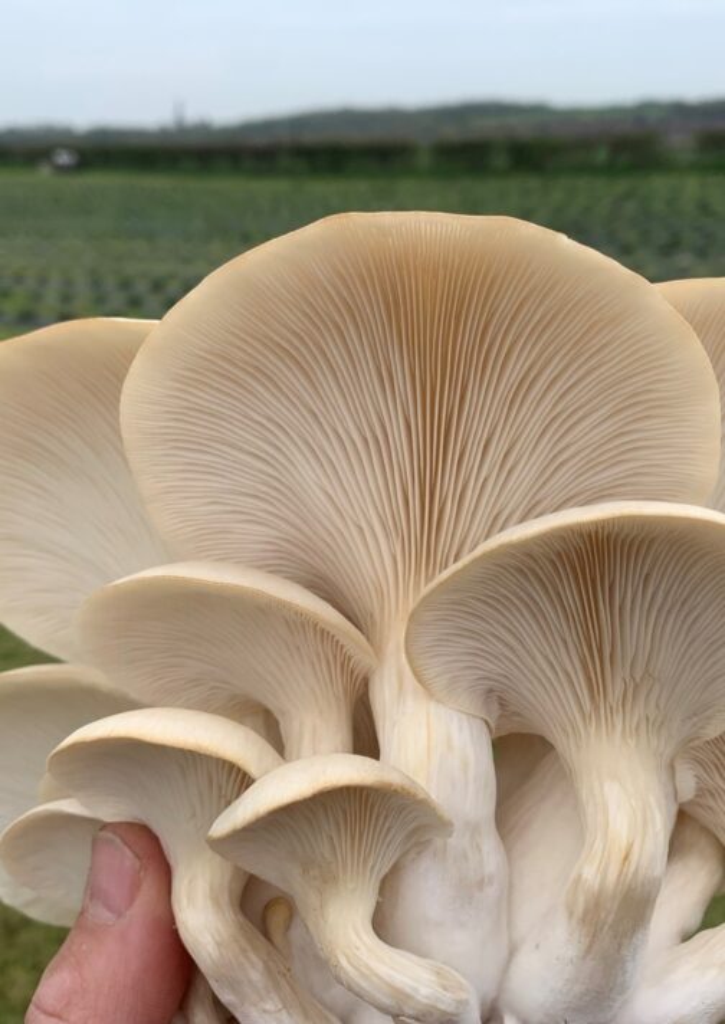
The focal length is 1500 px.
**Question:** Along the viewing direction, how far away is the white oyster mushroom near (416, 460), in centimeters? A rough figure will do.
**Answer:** 31

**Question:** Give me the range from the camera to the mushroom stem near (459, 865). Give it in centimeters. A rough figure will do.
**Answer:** 31

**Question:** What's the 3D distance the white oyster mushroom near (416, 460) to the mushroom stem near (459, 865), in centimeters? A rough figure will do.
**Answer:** 8

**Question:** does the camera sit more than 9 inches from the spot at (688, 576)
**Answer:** yes

